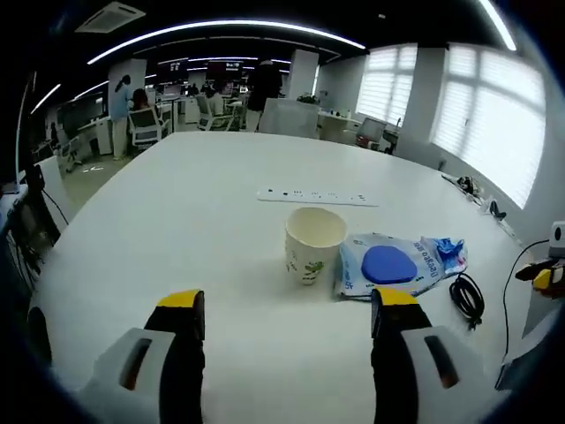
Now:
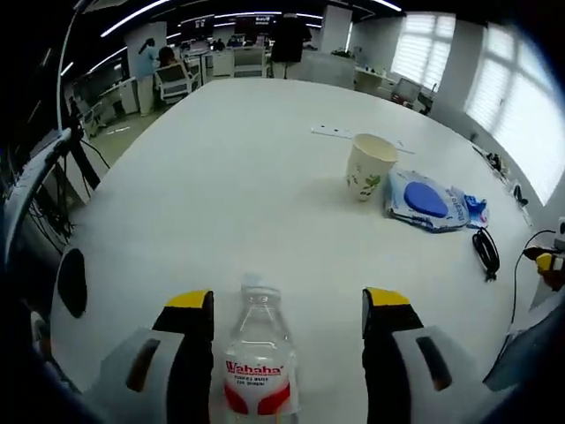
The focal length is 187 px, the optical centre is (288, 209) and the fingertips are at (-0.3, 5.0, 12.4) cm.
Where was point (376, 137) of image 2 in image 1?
[319, 209]
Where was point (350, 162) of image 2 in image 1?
[286, 246]
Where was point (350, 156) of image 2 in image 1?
[286, 240]
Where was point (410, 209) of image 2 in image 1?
[369, 284]
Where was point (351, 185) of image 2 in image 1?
[291, 271]
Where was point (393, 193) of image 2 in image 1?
[345, 270]
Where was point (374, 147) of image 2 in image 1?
[312, 229]
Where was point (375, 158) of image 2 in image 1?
[310, 246]
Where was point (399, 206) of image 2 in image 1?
[354, 283]
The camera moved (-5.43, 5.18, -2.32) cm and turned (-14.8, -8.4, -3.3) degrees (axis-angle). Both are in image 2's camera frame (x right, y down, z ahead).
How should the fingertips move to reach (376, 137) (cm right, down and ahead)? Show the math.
Match in image 1: (319, 209)
Lens distortion: too large to triangulate
Depth ≈ 23.4 cm
Right of the camera ≈ 12.8 cm
Down from the camera ≈ -10.5 cm
From the fingertips = (right, down, depth) − fingertips = (12.8, -10.5, 23.4) − (-0.3, 5.0, 12.4) = (13.1, -15.5, 11.0) cm
Would the fingertips close on that exact spot? no
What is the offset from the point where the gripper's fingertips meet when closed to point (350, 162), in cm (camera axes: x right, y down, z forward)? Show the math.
Match in image 1: (286, 246)
Lens distortion: too large to triangulate
Depth ≈ 23.7 cm
Right of the camera ≈ 8.4 cm
Down from the camera ≈ -6.4 cm
From the fingertips = (right, down, depth) − fingertips = (8.4, -6.4, 23.7) − (-0.3, 5.0, 12.4) = (8.7, -11.4, 11.3) cm
Would the fingertips close on that exact spot? no
